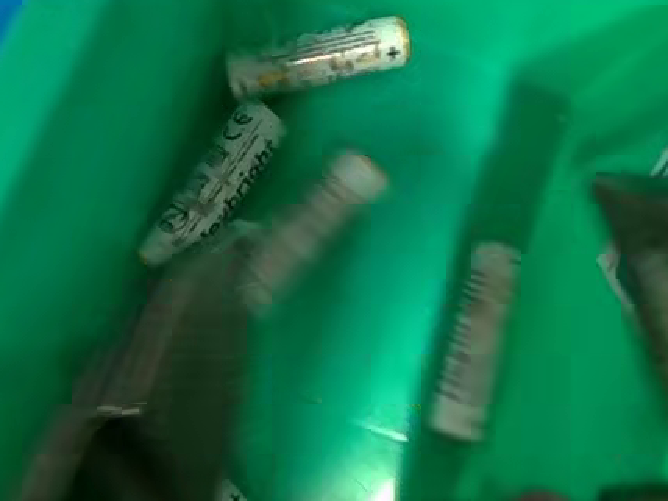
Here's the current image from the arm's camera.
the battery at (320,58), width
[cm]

1.4 cm

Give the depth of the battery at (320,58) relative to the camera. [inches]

6.9 in

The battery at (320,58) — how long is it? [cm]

5.2 cm

